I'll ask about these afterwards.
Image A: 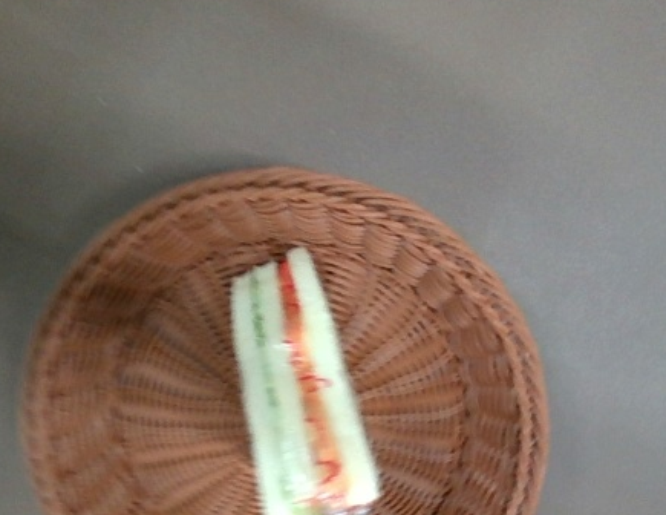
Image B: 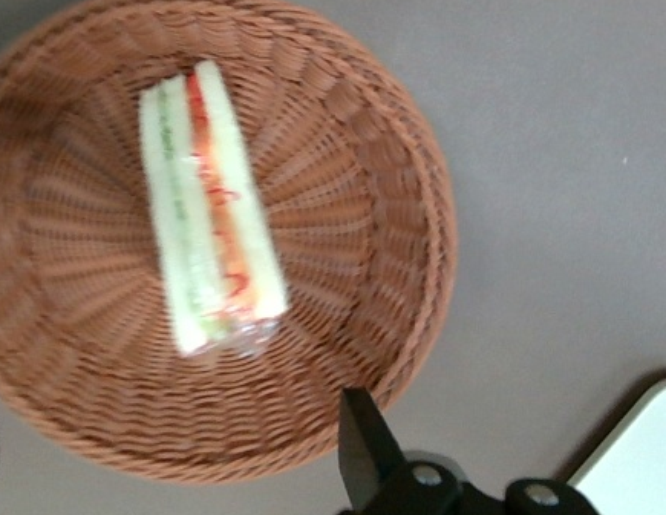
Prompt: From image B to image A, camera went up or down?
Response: Up.

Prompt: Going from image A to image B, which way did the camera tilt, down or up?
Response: Down.

